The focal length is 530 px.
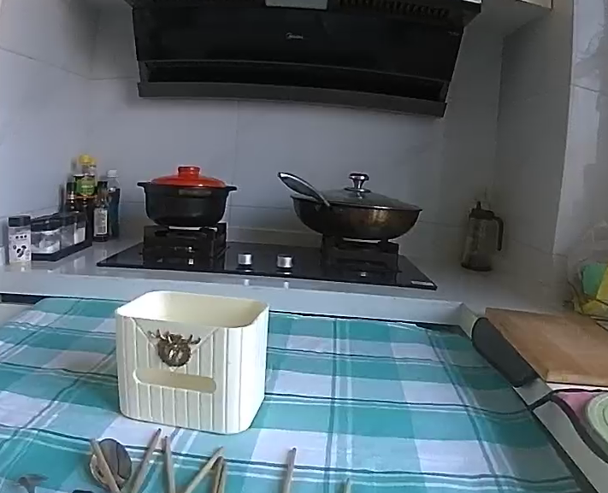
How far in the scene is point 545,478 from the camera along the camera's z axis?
1.577ft

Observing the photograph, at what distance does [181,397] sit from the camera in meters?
0.551

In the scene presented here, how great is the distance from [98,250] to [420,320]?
0.834 meters

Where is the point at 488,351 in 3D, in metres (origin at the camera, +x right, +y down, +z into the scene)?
(0.297, 0.163, 0.798)

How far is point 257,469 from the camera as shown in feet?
1.590

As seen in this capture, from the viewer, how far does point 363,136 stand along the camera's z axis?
5.090ft

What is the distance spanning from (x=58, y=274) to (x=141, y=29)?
0.725 metres

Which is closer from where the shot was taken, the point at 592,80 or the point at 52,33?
the point at 592,80

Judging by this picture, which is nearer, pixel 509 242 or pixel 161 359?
pixel 161 359

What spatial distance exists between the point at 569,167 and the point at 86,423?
1.058 m

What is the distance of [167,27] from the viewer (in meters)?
1.327

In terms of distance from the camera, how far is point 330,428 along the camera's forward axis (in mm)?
584

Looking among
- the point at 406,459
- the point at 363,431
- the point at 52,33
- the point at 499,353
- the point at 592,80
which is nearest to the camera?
the point at 406,459

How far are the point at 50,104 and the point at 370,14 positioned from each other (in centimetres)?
87.3

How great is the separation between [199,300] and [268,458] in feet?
0.765

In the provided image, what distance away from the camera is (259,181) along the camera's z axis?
1.570 meters

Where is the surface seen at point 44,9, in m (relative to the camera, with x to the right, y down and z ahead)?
(-0.660, -0.637, 1.145)

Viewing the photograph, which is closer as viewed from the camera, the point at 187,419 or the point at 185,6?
the point at 187,419

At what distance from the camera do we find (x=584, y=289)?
3.206 feet

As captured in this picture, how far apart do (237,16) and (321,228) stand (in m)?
0.624

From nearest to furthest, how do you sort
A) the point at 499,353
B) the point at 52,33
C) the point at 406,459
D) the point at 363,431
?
the point at 406,459, the point at 363,431, the point at 499,353, the point at 52,33

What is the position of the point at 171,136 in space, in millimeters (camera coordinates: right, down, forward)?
(-401, -345, 1555)

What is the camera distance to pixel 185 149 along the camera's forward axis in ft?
5.115
